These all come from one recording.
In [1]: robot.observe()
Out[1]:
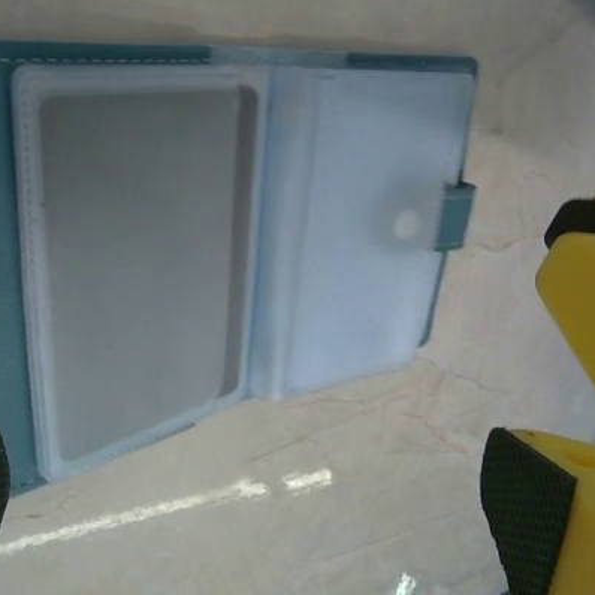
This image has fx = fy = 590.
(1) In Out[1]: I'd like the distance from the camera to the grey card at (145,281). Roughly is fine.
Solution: 14 centimetres
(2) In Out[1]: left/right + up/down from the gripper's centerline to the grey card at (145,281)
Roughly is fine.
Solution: 2 centimetres to the left, 0 centimetres up
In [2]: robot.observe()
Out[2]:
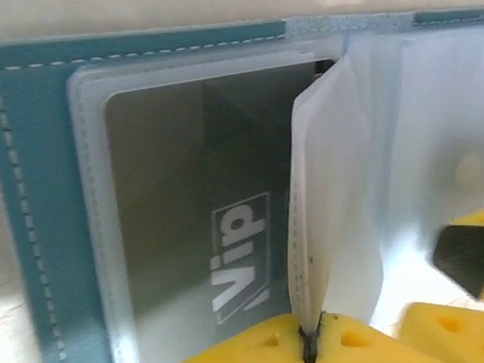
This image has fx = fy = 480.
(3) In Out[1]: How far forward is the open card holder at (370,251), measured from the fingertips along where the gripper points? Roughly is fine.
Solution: 9 centimetres
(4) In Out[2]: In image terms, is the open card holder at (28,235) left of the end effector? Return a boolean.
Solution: true
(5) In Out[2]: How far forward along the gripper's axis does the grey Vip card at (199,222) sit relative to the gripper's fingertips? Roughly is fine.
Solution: 2 centimetres
